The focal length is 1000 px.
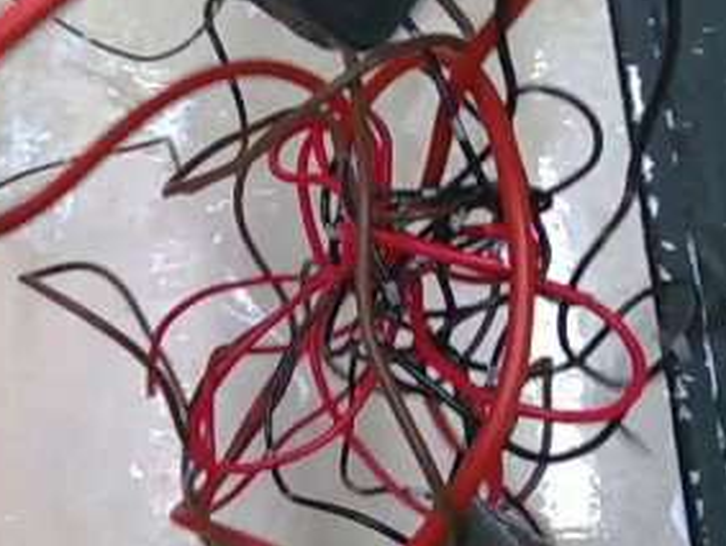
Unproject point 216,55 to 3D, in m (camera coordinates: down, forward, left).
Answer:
(-0.070, 0.327, 0.048)

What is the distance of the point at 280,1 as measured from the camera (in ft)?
0.285

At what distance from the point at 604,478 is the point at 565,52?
13.1 centimetres

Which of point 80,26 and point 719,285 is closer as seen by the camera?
point 719,285

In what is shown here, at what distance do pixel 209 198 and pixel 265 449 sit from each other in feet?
0.266

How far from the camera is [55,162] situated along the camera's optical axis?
317mm

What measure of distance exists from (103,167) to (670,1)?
181mm

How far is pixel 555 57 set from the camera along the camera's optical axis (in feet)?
1.067

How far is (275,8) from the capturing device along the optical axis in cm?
8.9

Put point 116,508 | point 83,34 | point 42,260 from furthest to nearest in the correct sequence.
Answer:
point 83,34 → point 42,260 → point 116,508

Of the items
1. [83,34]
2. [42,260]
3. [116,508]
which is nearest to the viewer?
[116,508]

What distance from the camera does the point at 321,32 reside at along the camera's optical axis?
0.293ft

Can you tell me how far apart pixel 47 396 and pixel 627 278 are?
0.581 feet

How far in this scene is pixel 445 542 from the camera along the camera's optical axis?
138 mm

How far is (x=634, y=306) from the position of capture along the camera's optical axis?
0.304 meters

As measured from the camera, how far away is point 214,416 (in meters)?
0.294

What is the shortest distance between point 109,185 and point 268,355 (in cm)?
7.6

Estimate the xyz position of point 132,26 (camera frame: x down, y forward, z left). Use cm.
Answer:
(-8.1, 33.0, 7.7)

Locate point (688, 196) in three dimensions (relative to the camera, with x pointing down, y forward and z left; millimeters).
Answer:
(-22, 310, -94)

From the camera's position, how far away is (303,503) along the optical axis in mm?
288

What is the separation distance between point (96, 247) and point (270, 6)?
9.21 inches

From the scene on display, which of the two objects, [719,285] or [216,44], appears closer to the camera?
[719,285]

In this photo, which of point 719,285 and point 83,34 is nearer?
point 719,285
